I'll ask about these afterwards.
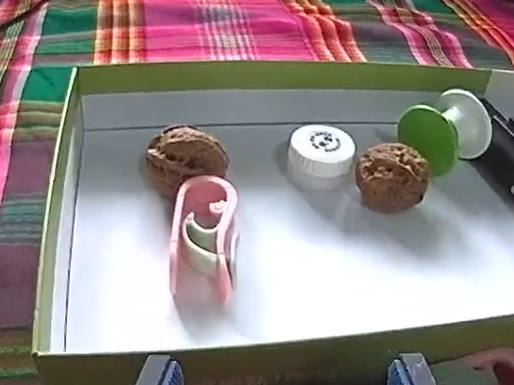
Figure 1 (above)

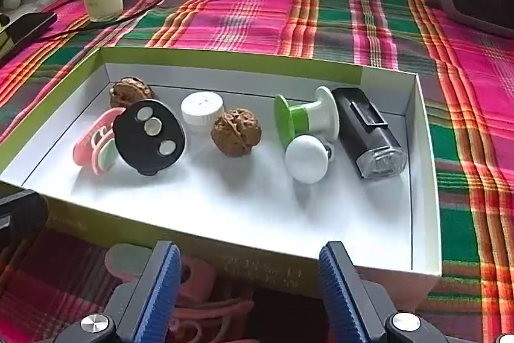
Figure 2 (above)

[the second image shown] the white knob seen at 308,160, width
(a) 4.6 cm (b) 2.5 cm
b
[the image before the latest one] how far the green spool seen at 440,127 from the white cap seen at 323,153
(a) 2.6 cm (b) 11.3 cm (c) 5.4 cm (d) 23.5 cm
c
